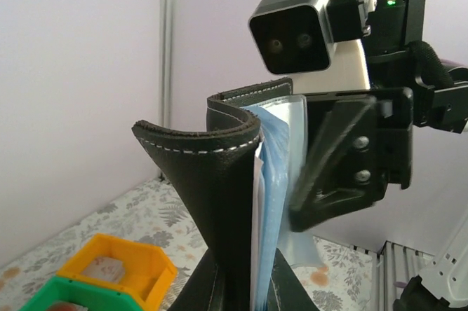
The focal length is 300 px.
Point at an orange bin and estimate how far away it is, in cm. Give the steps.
Location: (151, 270)
Edge pixels: (80, 248), (168, 288)
Size in pixels = √((168 - 80)² + (288 - 248)²) = 97 px
Real size ≈ 18.6 cm
Distance from the camera = focal length × real size / size in pixels = 300 × 18.6 / 97 = 57.5 cm
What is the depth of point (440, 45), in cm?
63.3
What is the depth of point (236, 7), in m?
0.78
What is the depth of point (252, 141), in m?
0.07
